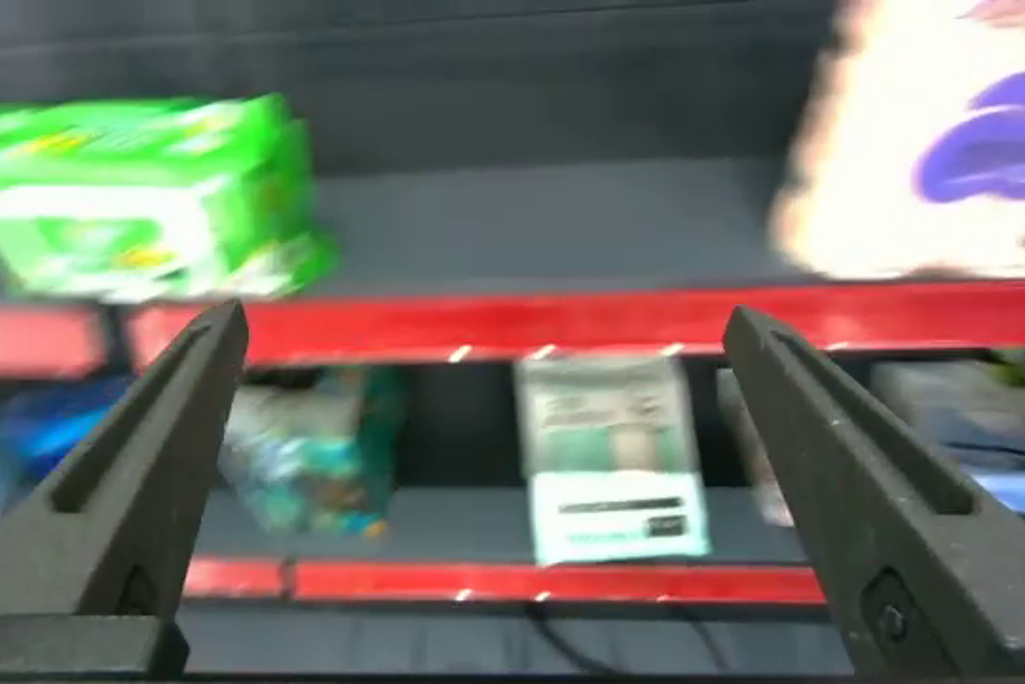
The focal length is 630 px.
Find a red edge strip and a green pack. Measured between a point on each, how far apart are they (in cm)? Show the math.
Red edge strip: pixel (913, 314), depth ≈ 36.2 cm
Green pack: pixel (133, 200), depth ≈ 32.9 cm
Offset in the image plane ≈ 44.1 cm
Depth offset = 36.2 − 32.9 = 3.3 cm
Distance = √(offset in the image plane² + depth offset²) = √(44.1² + 3.3²) = 44.2 cm
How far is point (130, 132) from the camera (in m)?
0.35
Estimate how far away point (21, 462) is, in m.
0.78
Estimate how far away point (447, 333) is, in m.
0.39
